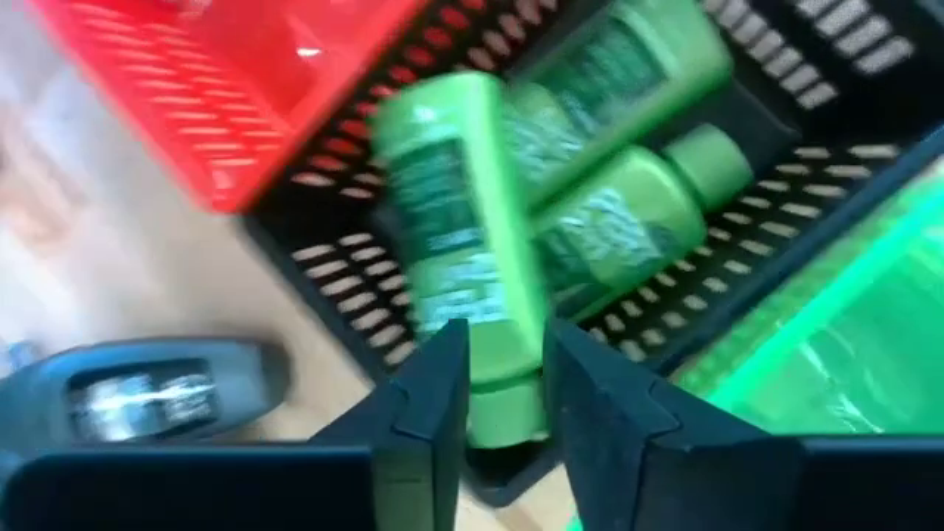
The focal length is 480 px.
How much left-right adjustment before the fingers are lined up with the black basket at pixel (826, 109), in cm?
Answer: 9.2cm to the right
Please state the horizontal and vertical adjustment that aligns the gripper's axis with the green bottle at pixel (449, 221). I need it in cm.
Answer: 1.6cm to the left, then 2.2cm up
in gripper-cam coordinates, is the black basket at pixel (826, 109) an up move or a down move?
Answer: up
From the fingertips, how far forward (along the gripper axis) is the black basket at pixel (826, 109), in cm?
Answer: 4.7cm
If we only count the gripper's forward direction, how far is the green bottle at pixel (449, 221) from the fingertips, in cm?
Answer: 2.3cm
